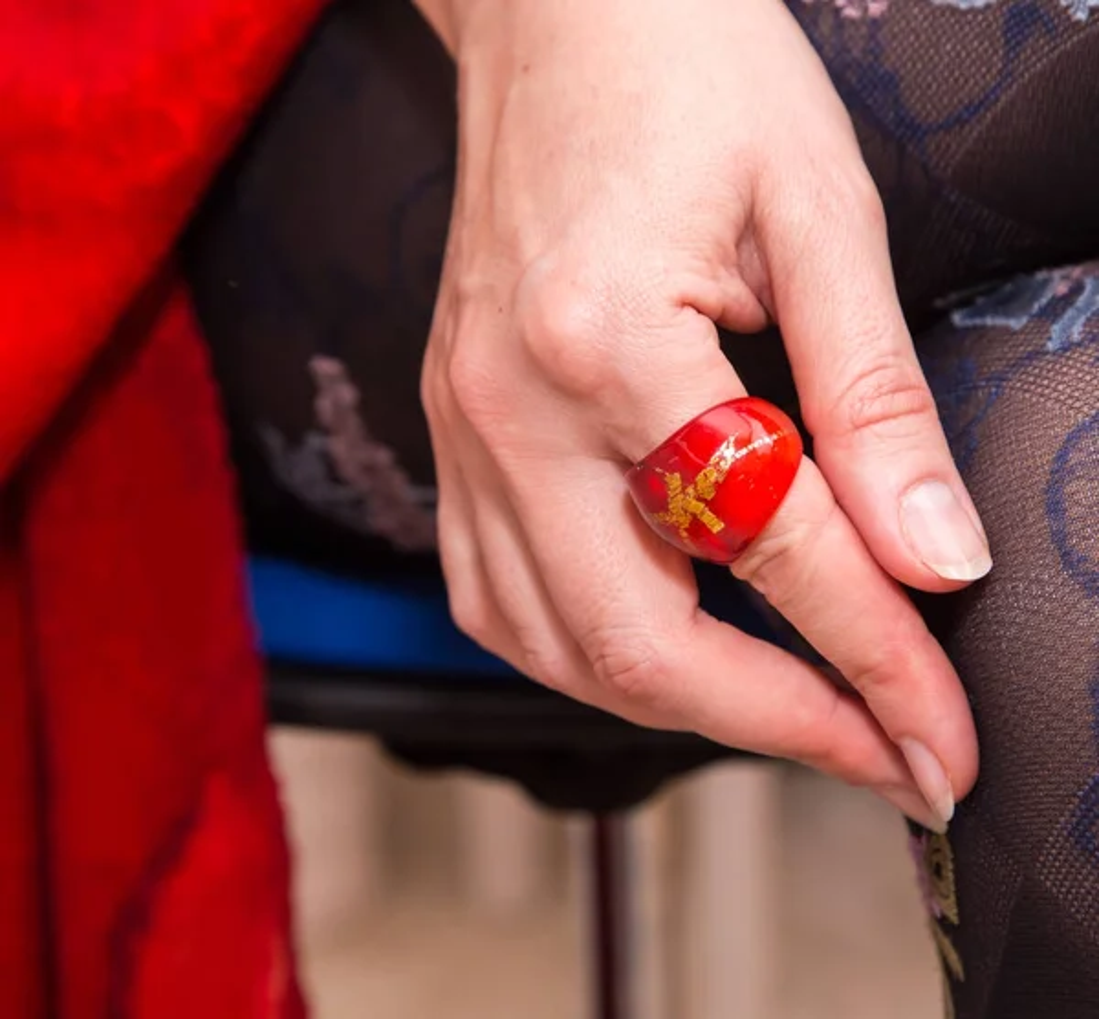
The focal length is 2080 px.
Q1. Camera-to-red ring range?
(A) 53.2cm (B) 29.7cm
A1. B

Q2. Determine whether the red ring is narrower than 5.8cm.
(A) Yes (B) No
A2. A

